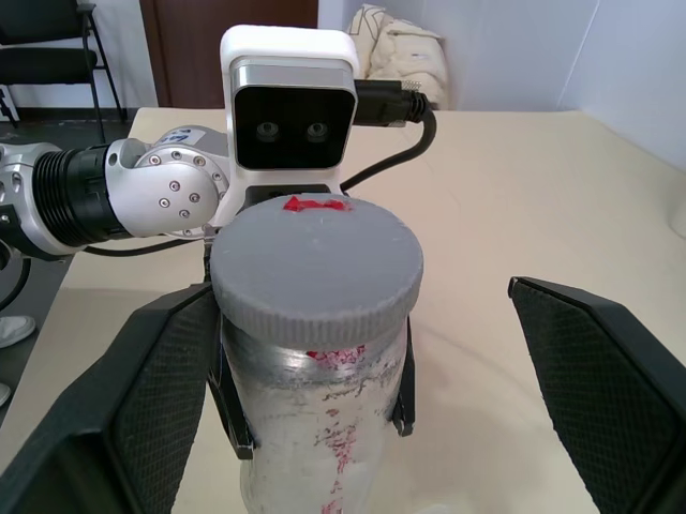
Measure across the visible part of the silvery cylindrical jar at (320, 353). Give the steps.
Real span ~ 4.0 cm
Edges: (226, 353), (404, 353)
Span in pixels = 404 - 226 = 178 px
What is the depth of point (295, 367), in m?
0.09
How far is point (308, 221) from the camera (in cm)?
10.0
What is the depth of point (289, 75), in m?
0.13
